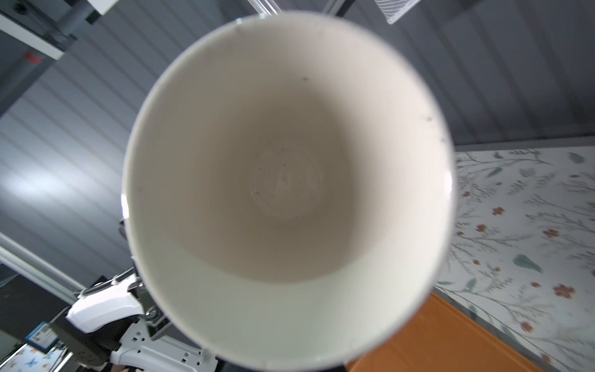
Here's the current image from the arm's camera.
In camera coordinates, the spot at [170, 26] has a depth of 634 millimeters.
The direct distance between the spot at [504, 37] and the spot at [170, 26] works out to 800 millimeters.
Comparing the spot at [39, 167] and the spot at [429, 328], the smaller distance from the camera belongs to the spot at [429, 328].
